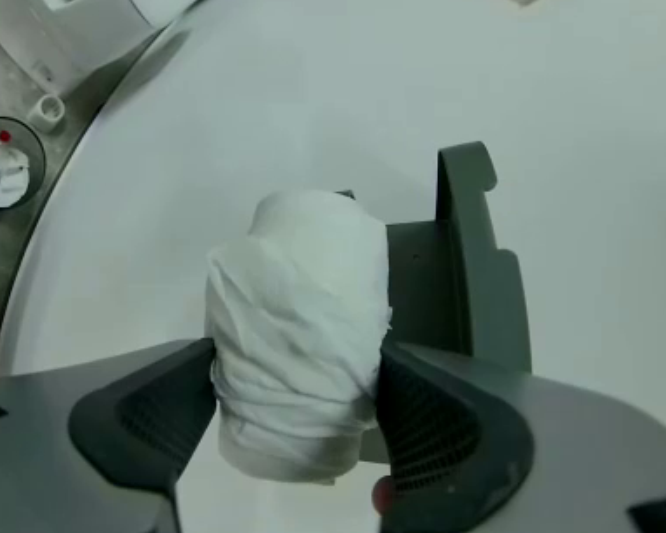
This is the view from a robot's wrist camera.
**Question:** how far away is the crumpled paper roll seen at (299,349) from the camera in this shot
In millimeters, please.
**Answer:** about 78 mm

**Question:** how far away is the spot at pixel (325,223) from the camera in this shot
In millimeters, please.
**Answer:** about 84 mm

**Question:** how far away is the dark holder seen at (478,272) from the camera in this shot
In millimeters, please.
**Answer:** about 102 mm

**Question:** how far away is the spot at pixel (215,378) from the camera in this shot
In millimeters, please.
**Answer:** about 87 mm

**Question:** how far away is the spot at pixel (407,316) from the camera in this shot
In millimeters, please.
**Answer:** about 200 mm

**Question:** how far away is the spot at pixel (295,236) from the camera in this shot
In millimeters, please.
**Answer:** about 81 mm

